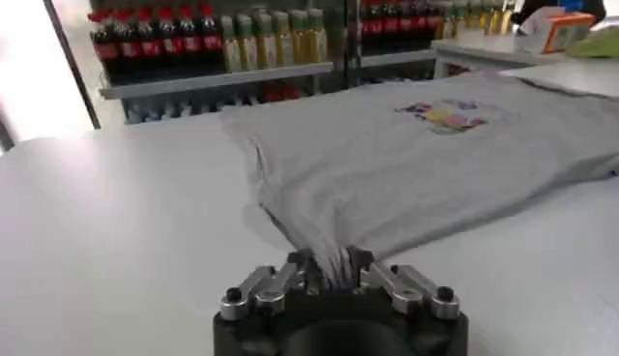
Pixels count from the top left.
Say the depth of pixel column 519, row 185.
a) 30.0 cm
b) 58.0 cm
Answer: a)
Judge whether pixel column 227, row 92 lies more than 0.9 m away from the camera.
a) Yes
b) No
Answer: a)
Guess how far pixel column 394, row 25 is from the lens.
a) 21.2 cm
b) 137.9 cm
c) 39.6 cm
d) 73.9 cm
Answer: b)
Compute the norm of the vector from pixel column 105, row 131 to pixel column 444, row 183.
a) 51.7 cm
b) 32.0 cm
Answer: a)
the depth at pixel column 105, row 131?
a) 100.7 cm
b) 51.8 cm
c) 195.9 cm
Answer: b)
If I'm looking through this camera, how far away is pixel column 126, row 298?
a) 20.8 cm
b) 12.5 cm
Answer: a)
